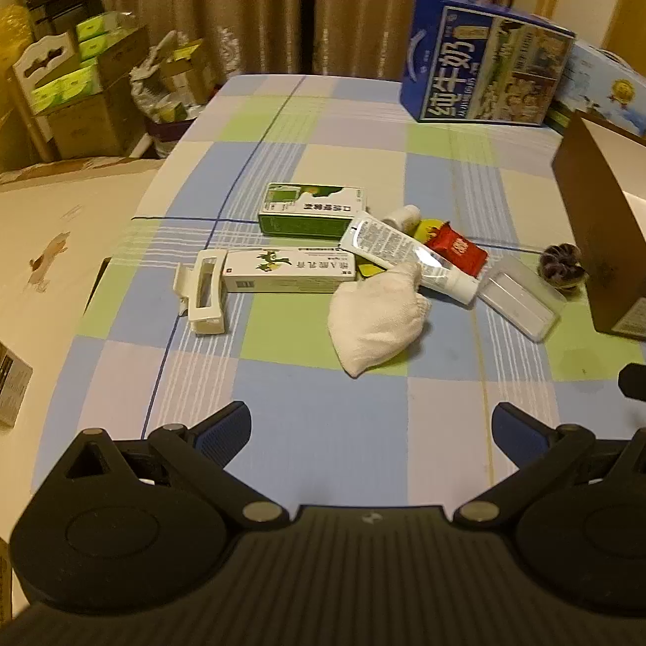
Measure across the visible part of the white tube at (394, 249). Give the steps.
True size ≈ 14.1 cm
Edges: (347, 228), (477, 287)
Apparent size = √((477 - 347)² + (287 - 228)²) = 143 px
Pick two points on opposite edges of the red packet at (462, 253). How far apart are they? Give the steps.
True size ≈ 6.2 cm
Edges: (436, 233), (481, 268)
Apparent size = √((481 - 436)² + (268 - 233)²) = 57 px
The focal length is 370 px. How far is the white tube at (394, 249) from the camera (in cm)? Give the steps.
Distance from the camera = focal length × true size / apparent size = 370 × 14.1 / 143 = 36.5 cm
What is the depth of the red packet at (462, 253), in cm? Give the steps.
Distance from the camera = focal length × true size / apparent size = 370 × 6.2 / 57 = 40.2 cm
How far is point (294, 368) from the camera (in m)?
0.31
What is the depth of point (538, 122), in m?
0.62
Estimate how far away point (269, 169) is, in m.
0.46
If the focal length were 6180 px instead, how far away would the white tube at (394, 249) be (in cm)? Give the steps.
Distance from the camera = focal length × true size / apparent size = 6180 × 14.1 / 143 = 609.4 cm
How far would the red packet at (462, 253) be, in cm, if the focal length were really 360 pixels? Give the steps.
Distance from the camera = focal length × true size / apparent size = 360 × 6.2 / 57 = 39.2 cm
